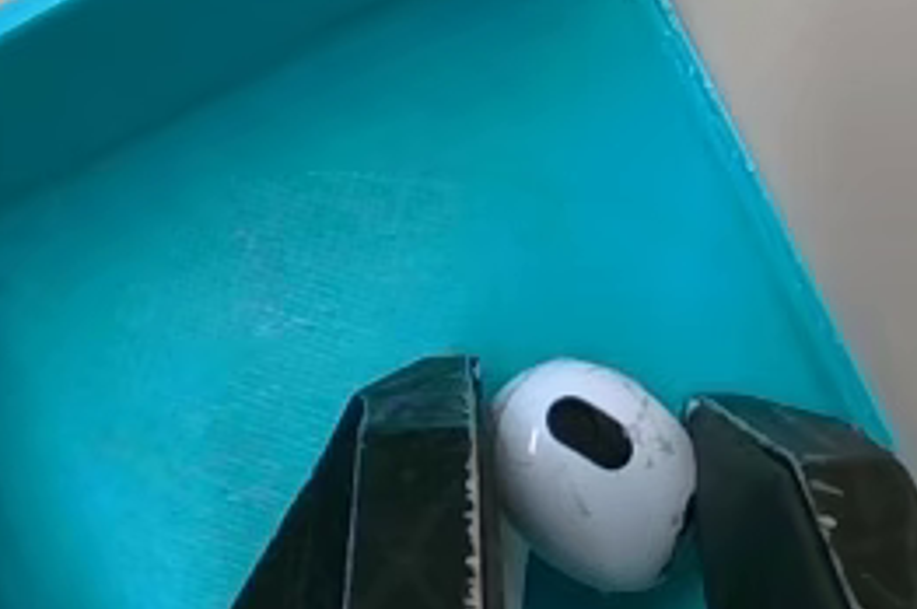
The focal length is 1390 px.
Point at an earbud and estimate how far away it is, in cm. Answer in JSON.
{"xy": [596, 463], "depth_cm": 9.2}
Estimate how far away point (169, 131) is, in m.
0.116
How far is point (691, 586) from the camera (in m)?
0.114
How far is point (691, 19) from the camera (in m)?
0.112
